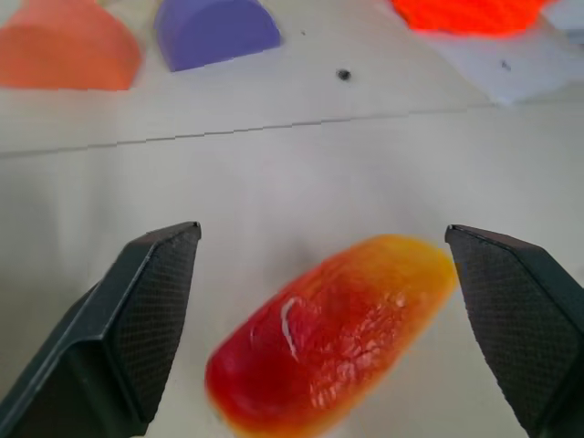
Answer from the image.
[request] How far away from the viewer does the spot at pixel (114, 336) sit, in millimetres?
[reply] Looks like 59 millimetres.
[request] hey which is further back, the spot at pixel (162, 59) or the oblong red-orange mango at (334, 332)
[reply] Farther: the spot at pixel (162, 59)
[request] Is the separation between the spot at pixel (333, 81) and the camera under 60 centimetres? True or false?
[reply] true
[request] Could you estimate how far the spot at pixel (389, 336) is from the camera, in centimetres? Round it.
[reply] 13 centimetres, roughly.
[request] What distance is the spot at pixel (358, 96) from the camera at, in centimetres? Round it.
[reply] Somewhere near 28 centimetres.
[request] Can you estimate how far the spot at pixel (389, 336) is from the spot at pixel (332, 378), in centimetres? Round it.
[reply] About 3 centimetres apart.
